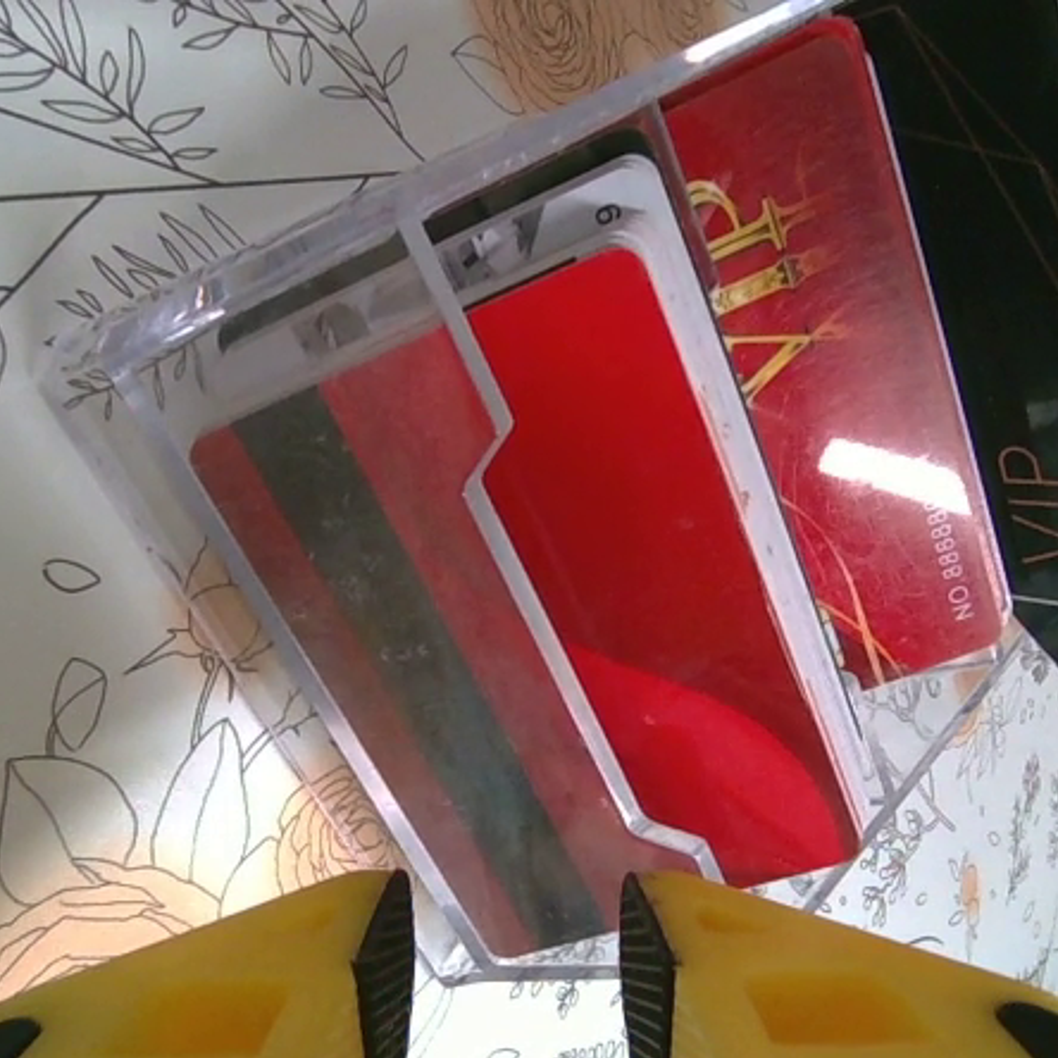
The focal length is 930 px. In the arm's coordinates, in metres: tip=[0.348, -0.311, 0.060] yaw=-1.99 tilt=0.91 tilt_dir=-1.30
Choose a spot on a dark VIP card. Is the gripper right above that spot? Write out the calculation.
Dark VIP card: at (980, 94)
Going straight down, the gripper lands at: (295, 850)
Gap right in the picture ~ 0.040 m
Gap up in the picture ~ 0.088 m
Picture right, in the arm's axes = (cos(yaw), sin(yaw)) = (cos(-1.99), sin(-1.99)) = (-0.407, -0.913)
Picture up, in the arm's axes = (-sin(yaw), cos(yaw)) = (0.913, -0.407)
Move = gap right * picture right + gap up * picture up = 0.040 * (-0.407, -0.913) + 0.088 * (0.913, -0.407) = (0.064, -0.072) m
Goal = tip + move = (0.348, -0.311) + (0.064, -0.072) = (0.412, -0.383) m
Distance to move = sqrt(0.064**2 + (-0.072)**2) = 0.096 m
Lined up (within 0.02 m)? 0.096 >= 0.02, so no
